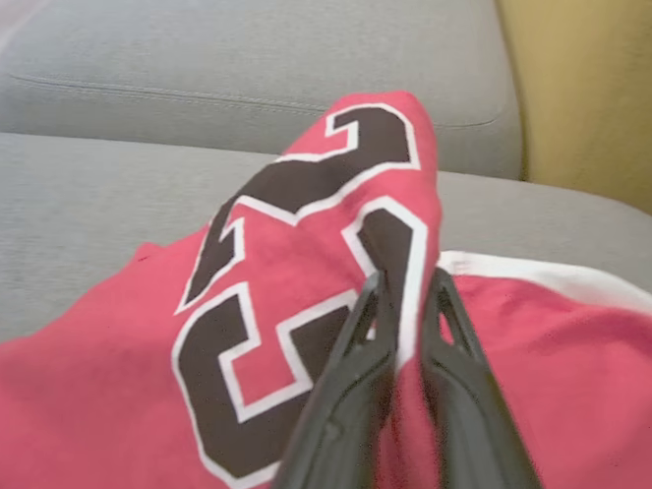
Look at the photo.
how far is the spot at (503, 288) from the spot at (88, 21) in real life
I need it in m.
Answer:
Around 0.53 meters.
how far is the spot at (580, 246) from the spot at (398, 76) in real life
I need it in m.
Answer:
Around 0.26 meters.
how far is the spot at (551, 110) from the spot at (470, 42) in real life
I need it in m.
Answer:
Around 0.14 meters.
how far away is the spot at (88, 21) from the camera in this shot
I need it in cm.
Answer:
Around 55 centimeters.
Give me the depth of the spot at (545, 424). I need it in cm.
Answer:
Around 18 centimeters.
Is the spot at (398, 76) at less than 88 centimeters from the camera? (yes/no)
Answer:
Yes.
